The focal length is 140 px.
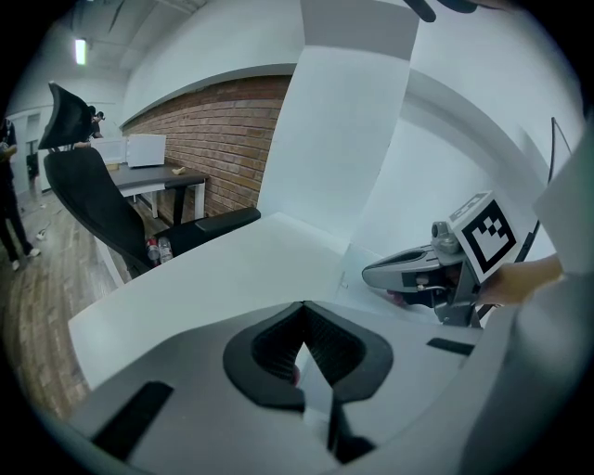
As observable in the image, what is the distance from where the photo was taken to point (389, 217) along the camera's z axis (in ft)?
1.389

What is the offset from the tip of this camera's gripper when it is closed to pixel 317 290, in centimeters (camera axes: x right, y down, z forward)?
(2.8, 4.7, 13.2)

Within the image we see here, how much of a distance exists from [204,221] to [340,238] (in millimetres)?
466

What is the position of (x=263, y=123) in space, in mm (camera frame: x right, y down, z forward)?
(-193, -618, 640)

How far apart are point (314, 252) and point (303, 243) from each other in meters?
0.043

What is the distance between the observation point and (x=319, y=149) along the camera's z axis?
0.430 metres

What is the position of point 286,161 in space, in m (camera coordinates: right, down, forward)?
(-0.044, -0.274, 0.484)

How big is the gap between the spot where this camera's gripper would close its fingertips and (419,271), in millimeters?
133

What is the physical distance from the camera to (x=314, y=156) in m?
0.443

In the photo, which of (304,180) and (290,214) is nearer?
(304,180)

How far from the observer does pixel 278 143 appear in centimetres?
47.0

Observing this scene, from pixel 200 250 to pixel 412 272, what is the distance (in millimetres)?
338

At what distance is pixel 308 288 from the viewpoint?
242mm

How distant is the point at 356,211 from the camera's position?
17.91 inches

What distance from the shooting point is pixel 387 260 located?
0.190 meters

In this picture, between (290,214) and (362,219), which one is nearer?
(362,219)

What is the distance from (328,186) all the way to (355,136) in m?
0.190

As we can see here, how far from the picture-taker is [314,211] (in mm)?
507

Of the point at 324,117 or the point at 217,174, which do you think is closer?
the point at 324,117

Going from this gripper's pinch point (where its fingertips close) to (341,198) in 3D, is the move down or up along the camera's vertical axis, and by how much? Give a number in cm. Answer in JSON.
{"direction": "up", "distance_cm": 18.2}

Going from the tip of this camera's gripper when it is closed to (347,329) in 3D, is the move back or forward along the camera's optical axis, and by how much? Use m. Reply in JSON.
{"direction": "back", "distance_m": 0.046}

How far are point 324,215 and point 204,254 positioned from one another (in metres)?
0.394

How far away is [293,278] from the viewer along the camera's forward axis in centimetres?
25.4

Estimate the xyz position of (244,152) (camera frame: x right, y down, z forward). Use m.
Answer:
(-0.319, -0.496, 0.733)

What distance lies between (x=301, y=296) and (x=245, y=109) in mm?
999

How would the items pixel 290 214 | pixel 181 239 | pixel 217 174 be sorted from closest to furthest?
pixel 290 214, pixel 181 239, pixel 217 174

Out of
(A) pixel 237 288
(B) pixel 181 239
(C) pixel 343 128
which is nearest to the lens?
(A) pixel 237 288
